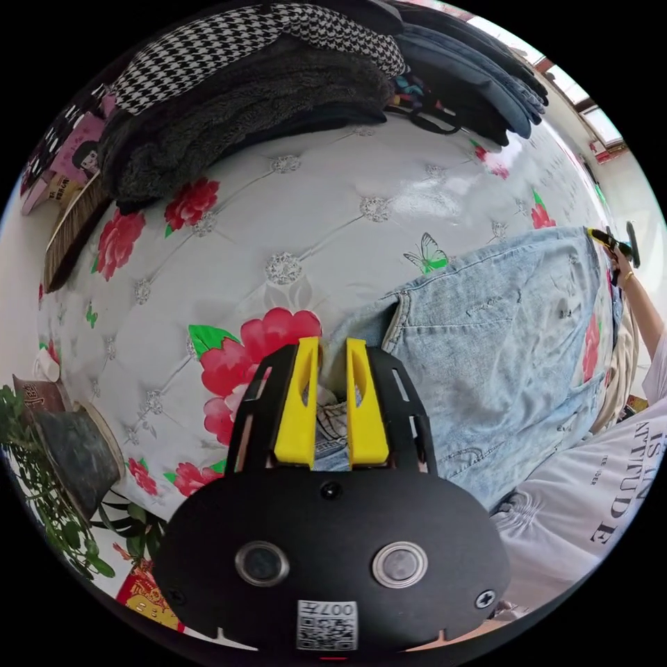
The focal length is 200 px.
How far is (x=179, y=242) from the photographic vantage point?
0.181 meters

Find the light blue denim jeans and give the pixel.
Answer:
(499, 348)

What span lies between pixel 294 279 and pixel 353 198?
4.79 inches

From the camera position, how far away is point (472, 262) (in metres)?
0.215

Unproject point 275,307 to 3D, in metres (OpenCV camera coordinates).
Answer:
(-0.063, -0.033, 0.196)

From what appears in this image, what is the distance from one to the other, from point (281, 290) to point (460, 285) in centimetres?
22.4

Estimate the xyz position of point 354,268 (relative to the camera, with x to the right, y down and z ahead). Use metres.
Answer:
(0.020, -0.076, 0.200)

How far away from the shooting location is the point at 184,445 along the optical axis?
0.202 metres

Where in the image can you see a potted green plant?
[48,480]

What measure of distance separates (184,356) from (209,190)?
217 millimetres

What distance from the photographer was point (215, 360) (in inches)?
7.68

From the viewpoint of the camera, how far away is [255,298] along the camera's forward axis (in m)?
0.194

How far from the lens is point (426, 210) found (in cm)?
20.3

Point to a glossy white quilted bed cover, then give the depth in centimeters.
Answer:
(333, 208), 19.4 centimeters

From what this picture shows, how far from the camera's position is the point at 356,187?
195 millimetres

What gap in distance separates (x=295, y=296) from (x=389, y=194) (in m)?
0.172

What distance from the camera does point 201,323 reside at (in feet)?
0.627
